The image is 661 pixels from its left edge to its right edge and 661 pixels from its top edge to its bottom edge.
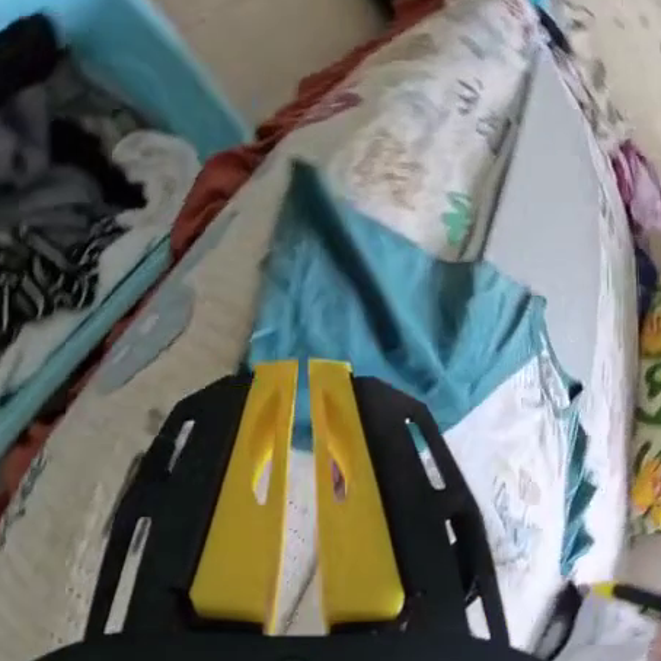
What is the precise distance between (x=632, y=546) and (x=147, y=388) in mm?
2124

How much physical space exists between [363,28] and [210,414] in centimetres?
145.9

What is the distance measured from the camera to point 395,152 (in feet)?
1.21

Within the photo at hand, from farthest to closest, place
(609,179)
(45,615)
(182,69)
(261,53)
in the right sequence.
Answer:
(609,179)
(261,53)
(182,69)
(45,615)

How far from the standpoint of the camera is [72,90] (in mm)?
446

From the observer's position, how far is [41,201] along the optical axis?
1.283 ft

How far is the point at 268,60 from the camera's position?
35.42 inches

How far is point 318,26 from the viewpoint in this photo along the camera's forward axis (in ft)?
3.34

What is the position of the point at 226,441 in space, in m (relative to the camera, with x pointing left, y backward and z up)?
(0.024, -0.089, -0.025)

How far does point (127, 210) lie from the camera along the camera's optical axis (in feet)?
1.66

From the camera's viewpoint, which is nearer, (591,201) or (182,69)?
(182,69)

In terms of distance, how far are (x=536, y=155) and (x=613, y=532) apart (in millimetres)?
1193

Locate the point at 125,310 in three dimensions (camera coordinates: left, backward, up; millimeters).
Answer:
(218, -403, 23)

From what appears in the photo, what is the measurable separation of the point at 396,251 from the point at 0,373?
16.07 inches

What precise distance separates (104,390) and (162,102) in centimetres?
43.0

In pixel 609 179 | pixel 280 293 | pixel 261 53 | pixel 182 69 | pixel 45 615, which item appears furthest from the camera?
pixel 609 179

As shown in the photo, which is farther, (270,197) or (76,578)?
(270,197)

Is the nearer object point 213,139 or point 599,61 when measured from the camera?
point 213,139

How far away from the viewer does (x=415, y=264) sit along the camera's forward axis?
34.4 centimetres

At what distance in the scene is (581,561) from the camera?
70.8cm

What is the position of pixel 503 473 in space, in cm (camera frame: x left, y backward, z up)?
(-18.5, -39.6, -14.9)

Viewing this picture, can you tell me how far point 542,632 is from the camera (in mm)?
570

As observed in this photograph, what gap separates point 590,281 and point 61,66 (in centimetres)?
102.1
